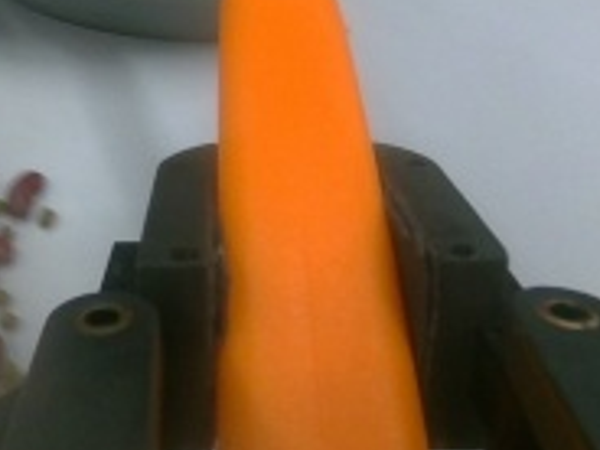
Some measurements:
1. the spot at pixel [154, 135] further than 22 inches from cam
no
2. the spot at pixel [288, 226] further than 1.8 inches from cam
yes
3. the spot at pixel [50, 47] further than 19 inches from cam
no
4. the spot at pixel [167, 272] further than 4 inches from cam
no
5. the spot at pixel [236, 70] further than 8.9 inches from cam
no
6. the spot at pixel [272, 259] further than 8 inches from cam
no
